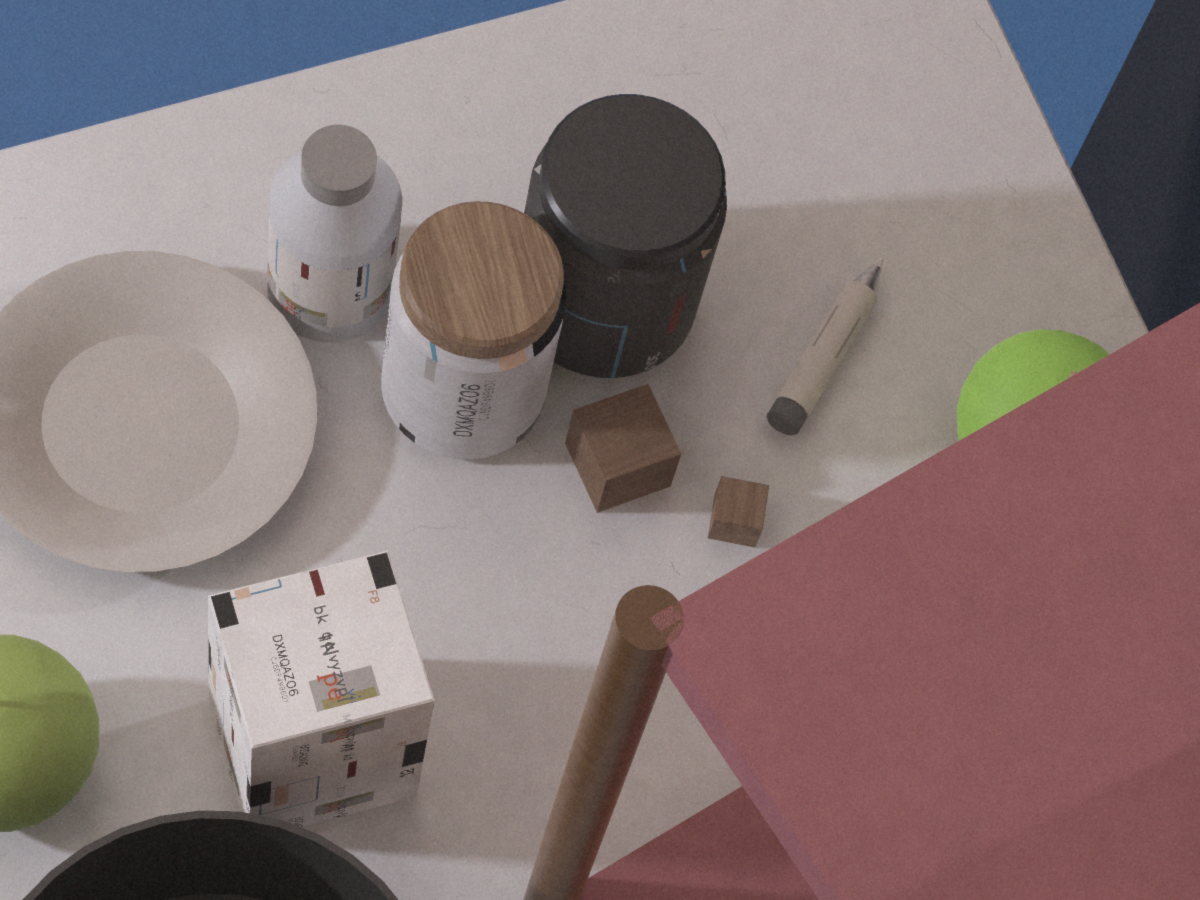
### Does the jar at 629,228 fall at a range of less than 100 centimetres from the camera?
no

### Check whether the distance from the camera to the box at 319,692 is below 50 centimetres.
no

### Camera distance of the plate at 148,411? (Unit: centimeters) No need to be exact. Write numbers in words.
one hundred thirty-one centimetres

